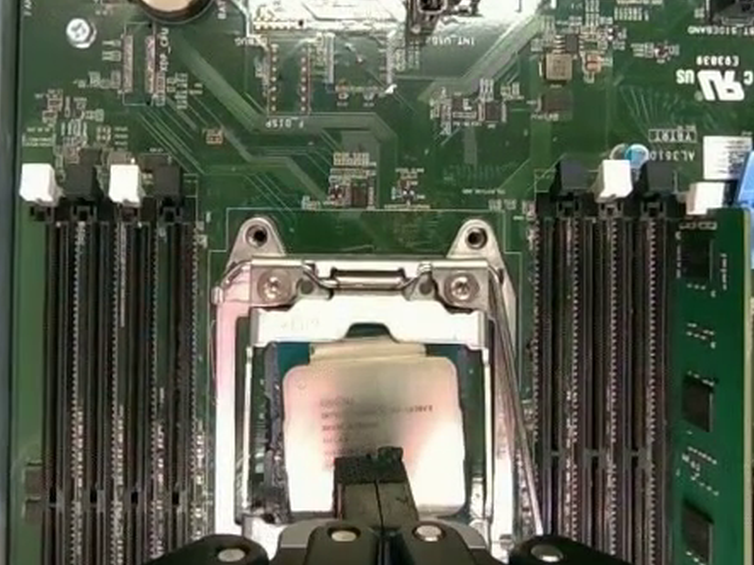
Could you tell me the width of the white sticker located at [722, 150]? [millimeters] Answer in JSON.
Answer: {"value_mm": 11}
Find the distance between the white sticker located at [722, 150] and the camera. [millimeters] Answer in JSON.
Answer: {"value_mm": 175}
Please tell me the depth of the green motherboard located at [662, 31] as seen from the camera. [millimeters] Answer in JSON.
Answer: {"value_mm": 175}
